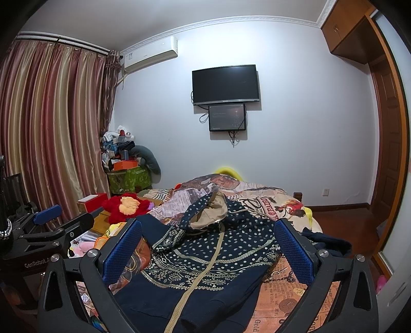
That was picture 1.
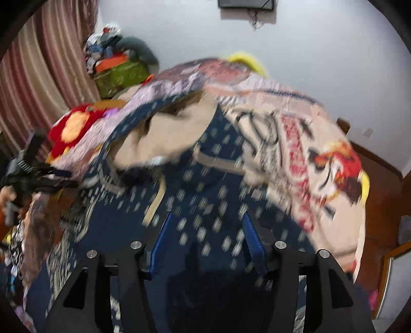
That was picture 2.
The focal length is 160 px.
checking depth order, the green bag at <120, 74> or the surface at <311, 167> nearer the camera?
The surface at <311, 167>.
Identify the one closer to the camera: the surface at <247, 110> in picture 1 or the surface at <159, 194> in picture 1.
The surface at <159, 194> in picture 1, I think.
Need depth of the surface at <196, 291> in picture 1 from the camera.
That's 0.25 m.
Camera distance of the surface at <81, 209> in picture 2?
It's roughly 0.26 m from the lens.
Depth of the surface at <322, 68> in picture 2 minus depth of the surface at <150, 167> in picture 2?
by 0.51 m
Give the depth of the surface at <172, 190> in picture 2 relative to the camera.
I'd estimate 0.24 m.
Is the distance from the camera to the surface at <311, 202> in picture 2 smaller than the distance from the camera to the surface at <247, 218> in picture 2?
No
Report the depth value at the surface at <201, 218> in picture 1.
Approximately 0.65 m.
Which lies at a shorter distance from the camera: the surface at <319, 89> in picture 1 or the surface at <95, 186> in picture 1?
The surface at <319, 89> in picture 1 sits closer.
